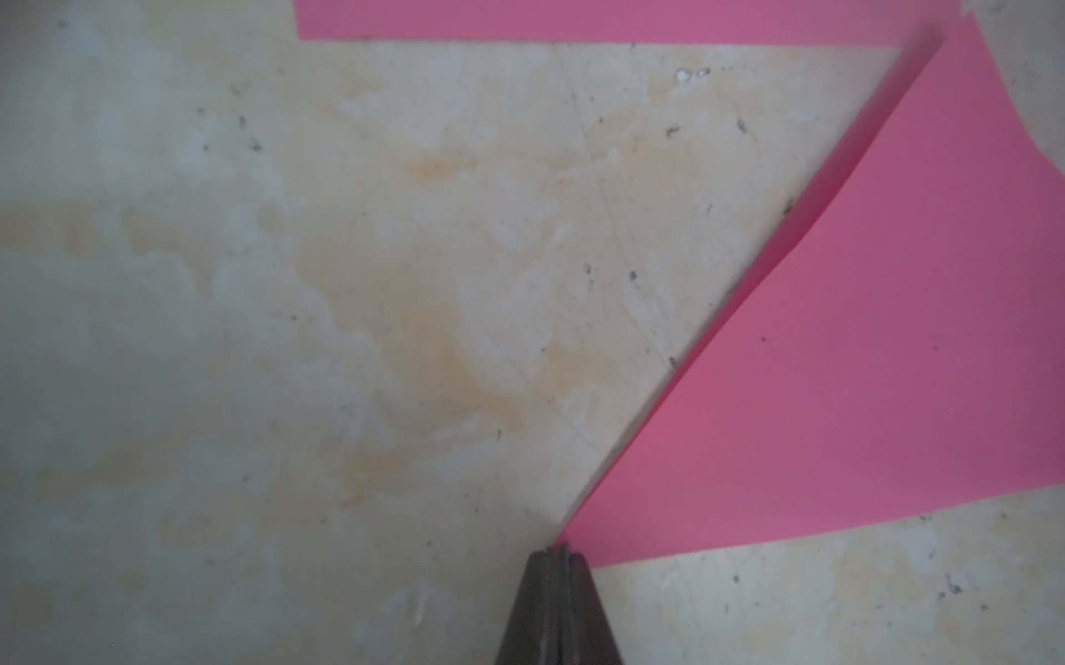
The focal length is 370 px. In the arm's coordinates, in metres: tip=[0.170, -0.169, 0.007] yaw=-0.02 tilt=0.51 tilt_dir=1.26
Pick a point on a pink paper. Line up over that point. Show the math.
Pink paper: pixel (667, 21)
Spot straight below the gripper: (541, 556)
Gap right in the image ≈ 0.033 m
Gap up in the image ≈ 0.131 m
Image right, in the arm's axes = (cos(yaw), sin(yaw)) = (cos(-0.02), sin(-0.02)) = (1.000, -0.020)
Image up, in the arm's axes = (-sin(yaw), cos(yaw)) = (0.020, 1.000)
Move = gap right · image right + gap up · image up = 0.033 · (1.000, -0.020) + 0.131 · (0.020, 1.000) = (0.036, 0.130) m
Target = tip + move = (0.170, -0.169) + (0.036, 0.130) = (0.206, -0.039) m
Distance to move = √(0.036² + 0.130²) = 0.135 m
Lined up to begin with (within 0.02 m)? 0.135 ≥ 0.02, so no
